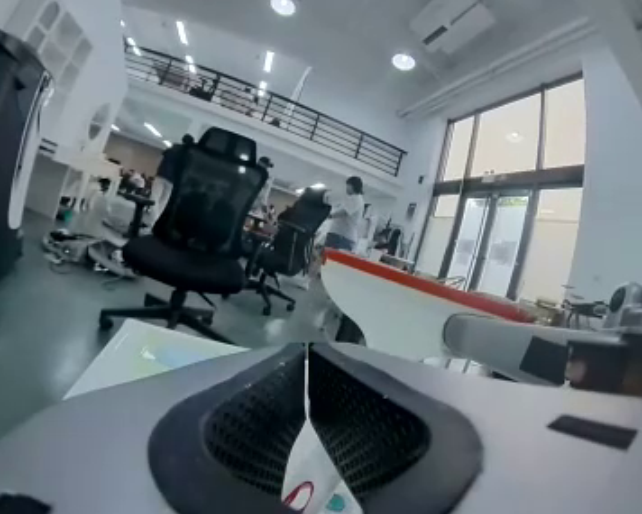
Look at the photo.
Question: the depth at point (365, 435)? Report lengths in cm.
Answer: 8.2

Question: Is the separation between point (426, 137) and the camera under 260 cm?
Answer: No

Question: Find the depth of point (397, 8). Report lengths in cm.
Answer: 394.9

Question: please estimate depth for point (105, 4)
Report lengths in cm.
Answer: 165.0

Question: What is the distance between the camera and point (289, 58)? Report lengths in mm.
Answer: 5234

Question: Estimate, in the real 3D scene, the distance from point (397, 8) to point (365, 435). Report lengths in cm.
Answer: 642.2

